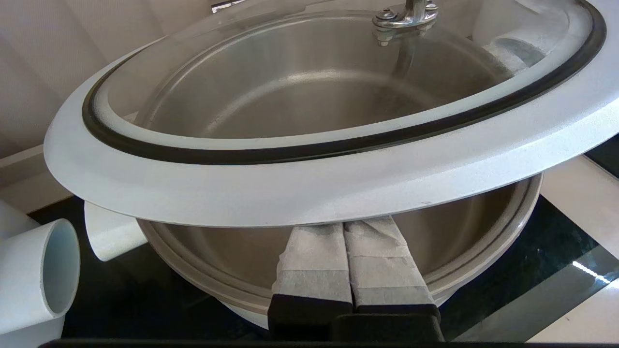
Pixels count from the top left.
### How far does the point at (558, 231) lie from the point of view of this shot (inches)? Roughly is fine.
12 in

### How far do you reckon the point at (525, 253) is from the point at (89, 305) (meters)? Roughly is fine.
0.41 m

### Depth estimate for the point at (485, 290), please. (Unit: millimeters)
275 mm

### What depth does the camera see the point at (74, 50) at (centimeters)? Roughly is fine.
36 cm

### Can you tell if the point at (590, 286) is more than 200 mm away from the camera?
yes

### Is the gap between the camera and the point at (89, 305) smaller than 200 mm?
no

